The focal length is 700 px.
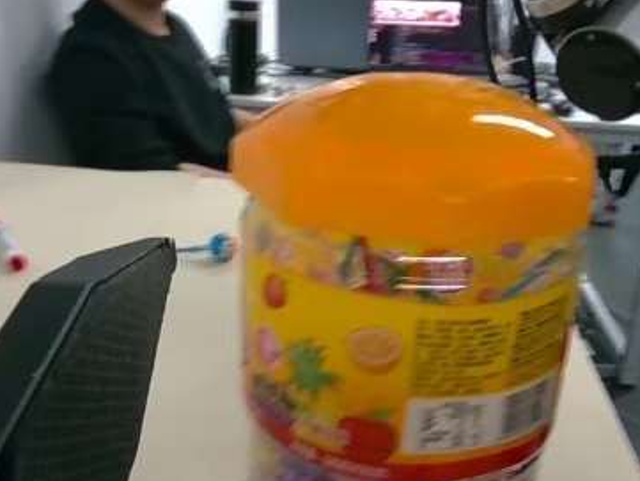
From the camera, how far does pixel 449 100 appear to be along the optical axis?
20.9 centimetres

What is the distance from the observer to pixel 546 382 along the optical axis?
0.222m

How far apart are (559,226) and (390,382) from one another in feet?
0.220

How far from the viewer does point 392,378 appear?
0.208m

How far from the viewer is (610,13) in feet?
1.385

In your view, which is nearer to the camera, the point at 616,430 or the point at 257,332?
the point at 257,332

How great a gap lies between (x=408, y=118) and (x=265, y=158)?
4.7 centimetres

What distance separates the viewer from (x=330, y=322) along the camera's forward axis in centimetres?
20.9

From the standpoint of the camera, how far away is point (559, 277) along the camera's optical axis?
0.677ft

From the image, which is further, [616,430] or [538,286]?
[616,430]

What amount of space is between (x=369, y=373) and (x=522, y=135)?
3.26 inches

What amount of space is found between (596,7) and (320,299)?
0.320 m

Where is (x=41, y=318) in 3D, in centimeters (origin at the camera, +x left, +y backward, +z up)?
(2.8, -7.2, -0.8)

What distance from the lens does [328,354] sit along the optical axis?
213 mm

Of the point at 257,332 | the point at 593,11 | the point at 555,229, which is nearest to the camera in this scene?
the point at 555,229

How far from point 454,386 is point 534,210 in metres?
0.057

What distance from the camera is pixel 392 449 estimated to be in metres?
0.217

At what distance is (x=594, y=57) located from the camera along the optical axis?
1.416 feet

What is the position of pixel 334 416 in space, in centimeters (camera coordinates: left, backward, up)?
(-0.5, -21.9, -5.5)

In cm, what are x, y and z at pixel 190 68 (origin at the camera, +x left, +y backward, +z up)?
(22.0, -120.3, 29.4)

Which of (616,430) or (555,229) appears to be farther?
(616,430)

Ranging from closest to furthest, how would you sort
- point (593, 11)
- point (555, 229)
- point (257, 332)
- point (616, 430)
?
point (555, 229) → point (257, 332) → point (616, 430) → point (593, 11)

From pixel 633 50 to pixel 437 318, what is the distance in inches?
11.81
